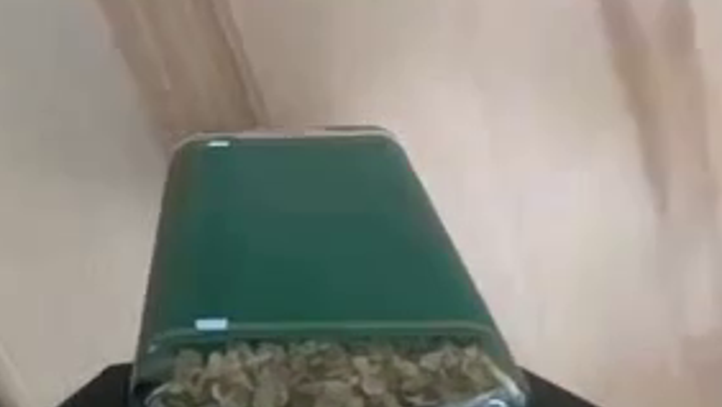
quick check: the green-lidded jar @ 305,357 or the surface at 57,357 closer to cam?
Answer: the green-lidded jar @ 305,357
From where this photo was taken, how far away is the surface at 377,16 (cm)? Roughly is fine.
Answer: That's 18cm.
Estimate depth: the surface at 34,206. I need it in cm. Roughly is fine.
Answer: It's roughly 19cm from the lens.
What is the distance between the camera and the surface at 375,49 (cm)? Roughly is fine.
Answer: About 19cm.
Depth of the surface at 508,3 from the viewer (cm)? Roughly is fine.
Answer: It's 19cm away.
Could you estimate how far the surface at 321,267 is from the camera (cm)? Roughly is fine.
Answer: Looks like 10cm.
